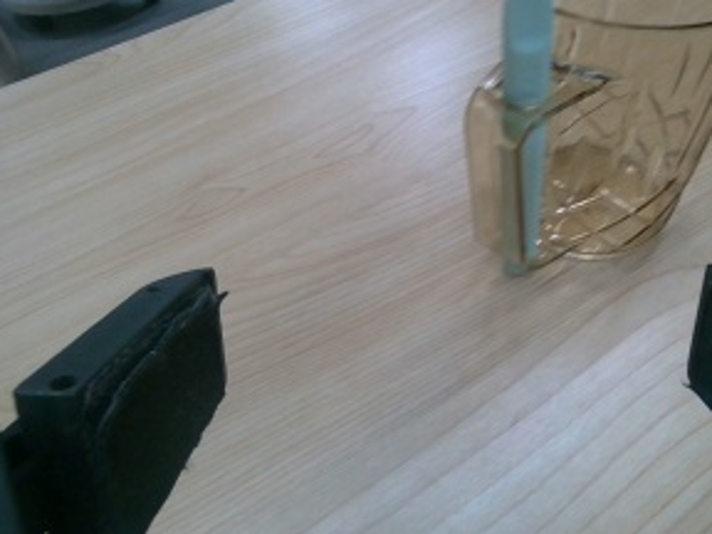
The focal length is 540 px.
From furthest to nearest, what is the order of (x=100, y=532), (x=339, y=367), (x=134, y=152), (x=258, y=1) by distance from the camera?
1. (x=258, y=1)
2. (x=134, y=152)
3. (x=339, y=367)
4. (x=100, y=532)

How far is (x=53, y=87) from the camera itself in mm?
351

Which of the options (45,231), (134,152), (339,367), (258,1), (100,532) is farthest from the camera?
(258,1)

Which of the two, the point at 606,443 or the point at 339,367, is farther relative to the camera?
the point at 339,367

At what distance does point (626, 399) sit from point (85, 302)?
0.708 feet

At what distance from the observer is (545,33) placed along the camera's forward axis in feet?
0.403

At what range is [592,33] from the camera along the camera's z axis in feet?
0.435

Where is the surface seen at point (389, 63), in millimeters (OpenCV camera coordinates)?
(20, -120, 314)

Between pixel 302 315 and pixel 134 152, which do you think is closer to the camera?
pixel 302 315

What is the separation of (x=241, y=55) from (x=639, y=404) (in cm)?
29.9

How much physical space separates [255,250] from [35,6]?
1.845m

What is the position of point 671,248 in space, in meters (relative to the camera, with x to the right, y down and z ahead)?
(0.128, -0.007, 0.206)

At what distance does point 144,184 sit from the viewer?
0.913ft

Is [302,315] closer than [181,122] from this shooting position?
Yes

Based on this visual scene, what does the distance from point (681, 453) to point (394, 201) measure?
0.149m

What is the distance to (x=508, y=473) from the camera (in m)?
0.165

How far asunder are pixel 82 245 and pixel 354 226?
0.127 m

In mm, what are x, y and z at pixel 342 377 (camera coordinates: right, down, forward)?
(-4, 40, 195)

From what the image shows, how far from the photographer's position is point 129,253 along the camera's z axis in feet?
0.820

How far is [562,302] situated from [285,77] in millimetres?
212

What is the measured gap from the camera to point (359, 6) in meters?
0.362

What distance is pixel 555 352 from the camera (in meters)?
0.187

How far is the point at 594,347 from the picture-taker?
18.6cm
